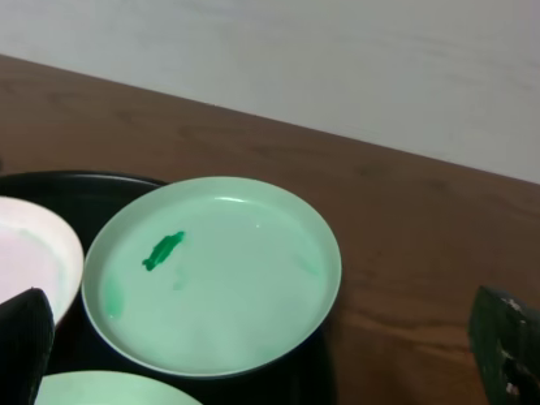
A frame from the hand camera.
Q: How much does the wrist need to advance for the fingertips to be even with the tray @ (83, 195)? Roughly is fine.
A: 0.27 meters forward.
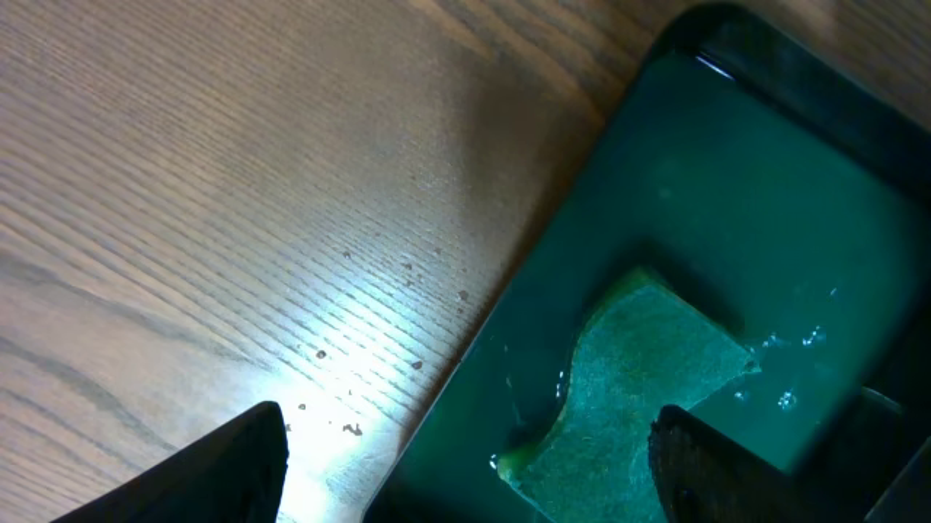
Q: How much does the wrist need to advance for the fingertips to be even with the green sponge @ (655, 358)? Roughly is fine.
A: 0.09 meters forward.
